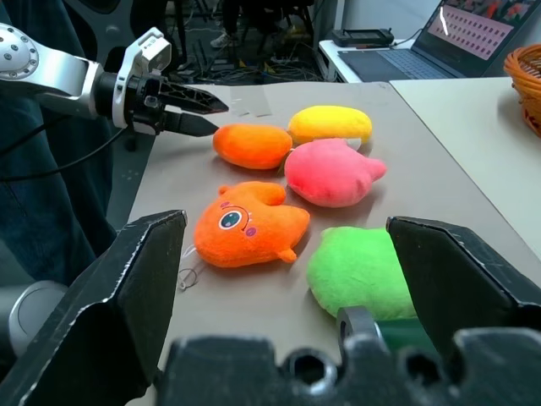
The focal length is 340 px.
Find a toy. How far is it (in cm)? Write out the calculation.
Pixel: (327, 172)
Edge pixels: (292, 150), (366, 194)
Apparent span = sqrt((366 - 292)**2 + (194 - 150)**2) = 86 px
True span ~ 9.0 cm
Distance = focal length * true span / apparent span = 340 * 9.0 / 86 = 35.6 cm
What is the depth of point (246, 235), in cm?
27.2
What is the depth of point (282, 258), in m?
0.281
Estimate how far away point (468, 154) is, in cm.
45.1
